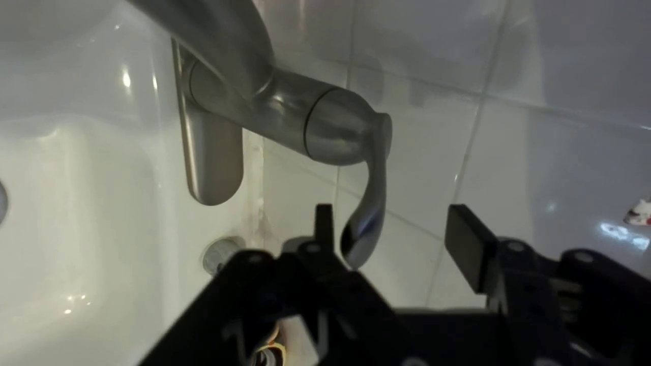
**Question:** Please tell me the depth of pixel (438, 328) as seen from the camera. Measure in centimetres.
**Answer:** 9.0

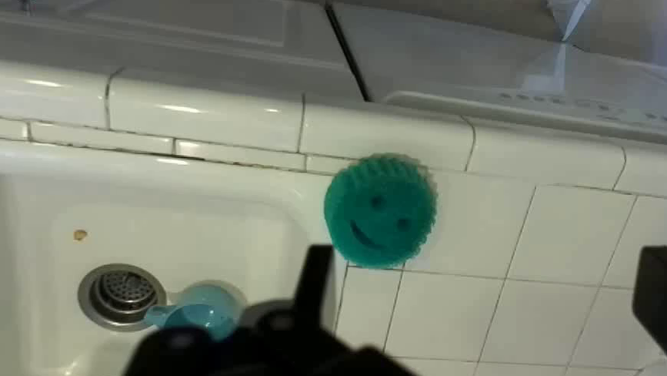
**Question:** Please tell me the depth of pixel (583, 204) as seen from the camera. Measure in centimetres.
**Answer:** 54.5

